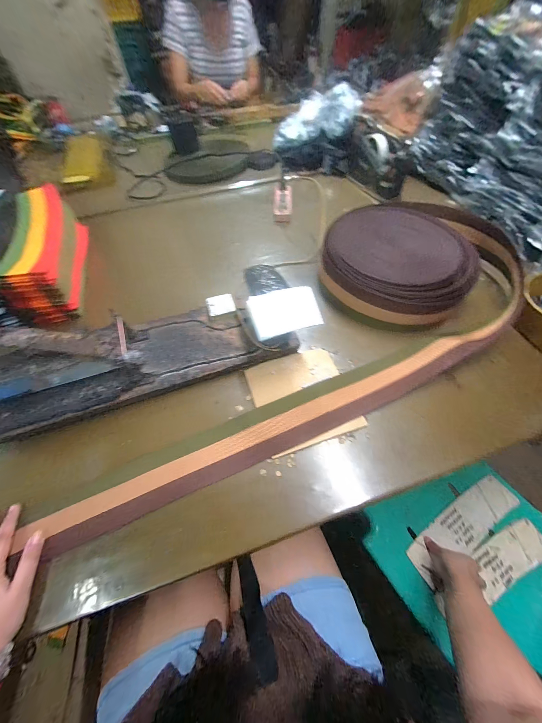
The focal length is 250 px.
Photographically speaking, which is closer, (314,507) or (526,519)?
(314,507)

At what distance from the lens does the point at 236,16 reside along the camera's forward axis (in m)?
1.24

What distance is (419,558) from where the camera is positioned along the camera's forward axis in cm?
55.2

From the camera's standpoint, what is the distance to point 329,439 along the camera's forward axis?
0.39m

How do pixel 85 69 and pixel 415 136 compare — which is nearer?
pixel 415 136

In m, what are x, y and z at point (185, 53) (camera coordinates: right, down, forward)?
(-0.437, -1.576, 1.276)

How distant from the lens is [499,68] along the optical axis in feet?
1.80

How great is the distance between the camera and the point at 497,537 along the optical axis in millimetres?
582

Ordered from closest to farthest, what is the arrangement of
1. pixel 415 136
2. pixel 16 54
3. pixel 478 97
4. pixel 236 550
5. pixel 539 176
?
pixel 236 550, pixel 539 176, pixel 478 97, pixel 415 136, pixel 16 54

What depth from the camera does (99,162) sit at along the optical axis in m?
0.89

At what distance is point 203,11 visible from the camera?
1.20m

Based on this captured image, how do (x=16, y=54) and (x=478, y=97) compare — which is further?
(x=16, y=54)

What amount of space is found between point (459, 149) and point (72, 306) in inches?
41.16

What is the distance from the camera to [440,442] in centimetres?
39.5

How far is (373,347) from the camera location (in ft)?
1.59

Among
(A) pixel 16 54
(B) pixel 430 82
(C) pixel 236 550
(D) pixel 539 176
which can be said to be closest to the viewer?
(C) pixel 236 550

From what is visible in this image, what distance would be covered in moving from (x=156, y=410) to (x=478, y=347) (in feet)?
1.81

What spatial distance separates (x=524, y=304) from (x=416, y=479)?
391 millimetres

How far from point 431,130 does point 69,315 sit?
1.07 meters

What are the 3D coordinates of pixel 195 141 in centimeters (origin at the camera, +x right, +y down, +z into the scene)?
(-26.9, -78.6, 89.2)

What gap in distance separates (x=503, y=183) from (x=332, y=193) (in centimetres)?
41.4

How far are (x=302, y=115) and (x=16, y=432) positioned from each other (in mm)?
1146

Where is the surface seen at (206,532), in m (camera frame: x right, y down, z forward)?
(-0.087, 0.229, 0.335)
